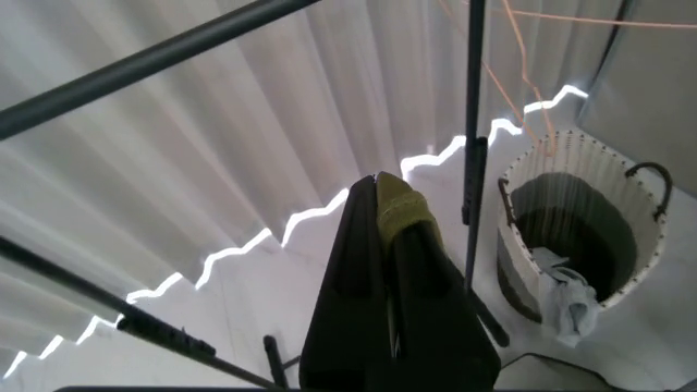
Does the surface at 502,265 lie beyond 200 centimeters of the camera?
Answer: no
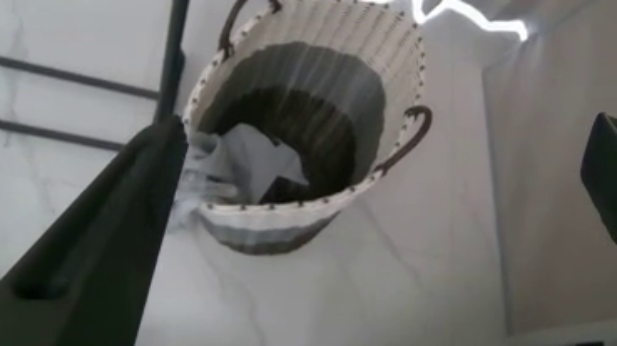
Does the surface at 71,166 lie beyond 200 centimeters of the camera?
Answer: no
